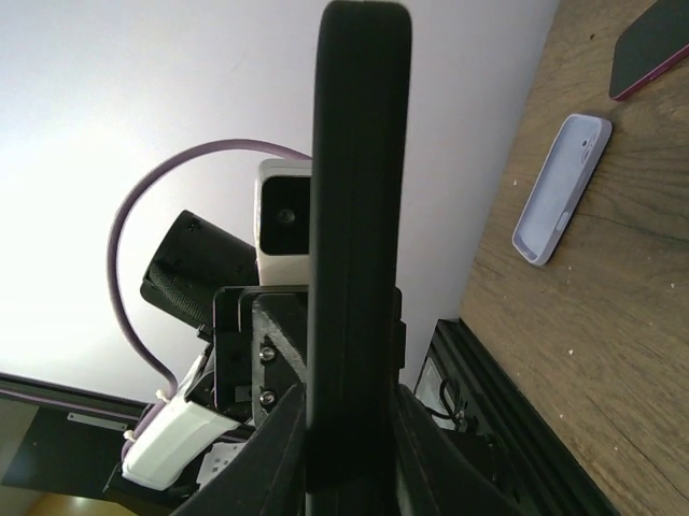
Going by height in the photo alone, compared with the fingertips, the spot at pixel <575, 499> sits lower.
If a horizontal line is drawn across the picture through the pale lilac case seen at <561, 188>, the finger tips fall below it.
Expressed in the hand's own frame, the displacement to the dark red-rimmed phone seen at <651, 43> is 248 mm right, 87 mm up and 316 mm forward.
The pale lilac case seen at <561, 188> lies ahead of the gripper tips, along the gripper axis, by 353 mm.
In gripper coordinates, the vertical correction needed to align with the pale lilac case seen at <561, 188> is 46 mm down.
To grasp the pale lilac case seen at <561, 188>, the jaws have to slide right.
